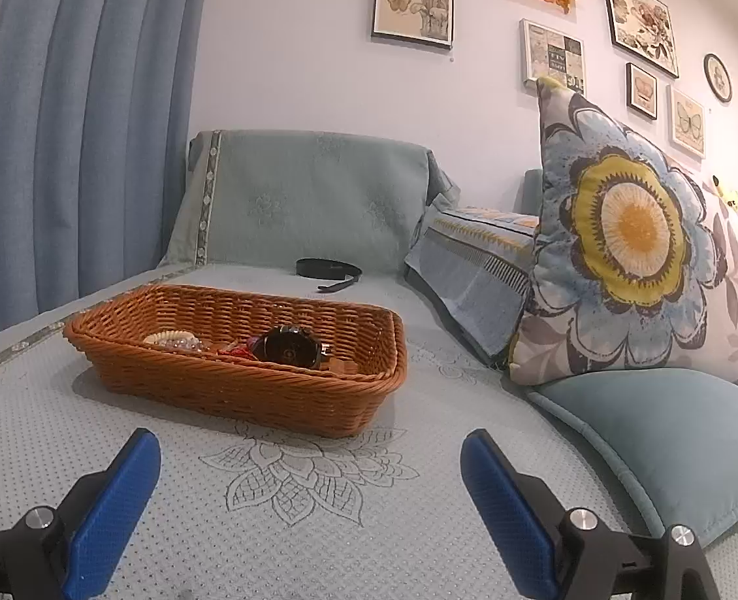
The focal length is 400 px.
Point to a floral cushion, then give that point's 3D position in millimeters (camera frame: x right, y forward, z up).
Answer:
(635,250), at (303, 379, 60)

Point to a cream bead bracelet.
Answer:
[170,337]

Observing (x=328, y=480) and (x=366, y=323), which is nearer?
(x=328, y=480)

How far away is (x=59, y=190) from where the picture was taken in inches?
25.29

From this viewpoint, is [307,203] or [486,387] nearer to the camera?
[486,387]

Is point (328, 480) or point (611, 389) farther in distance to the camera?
point (611, 389)

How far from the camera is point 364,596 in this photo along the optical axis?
157 mm

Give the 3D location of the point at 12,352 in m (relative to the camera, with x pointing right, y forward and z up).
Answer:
(-0.426, 0.340, -0.056)

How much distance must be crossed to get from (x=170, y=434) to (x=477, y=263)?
616mm

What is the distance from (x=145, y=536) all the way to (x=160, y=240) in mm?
1254

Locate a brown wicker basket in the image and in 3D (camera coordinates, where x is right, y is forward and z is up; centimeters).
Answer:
(244, 385), at (-8.8, 27.4, -6.1)

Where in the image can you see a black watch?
(287, 348)

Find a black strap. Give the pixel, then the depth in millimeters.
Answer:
(329, 268), 1112 millimeters

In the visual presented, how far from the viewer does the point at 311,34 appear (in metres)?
1.260

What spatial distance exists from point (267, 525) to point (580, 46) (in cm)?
193.2

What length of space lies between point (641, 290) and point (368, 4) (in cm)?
143.7

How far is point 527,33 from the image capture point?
1.282 metres

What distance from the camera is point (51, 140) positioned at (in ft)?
1.961

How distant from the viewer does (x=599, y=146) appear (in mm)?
395

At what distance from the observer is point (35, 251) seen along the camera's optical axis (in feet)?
2.070

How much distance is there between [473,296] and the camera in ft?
2.210

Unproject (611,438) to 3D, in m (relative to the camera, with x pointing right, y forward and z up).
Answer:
(0.231, 0.309, -0.121)

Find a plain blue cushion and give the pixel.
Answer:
(701, 440)
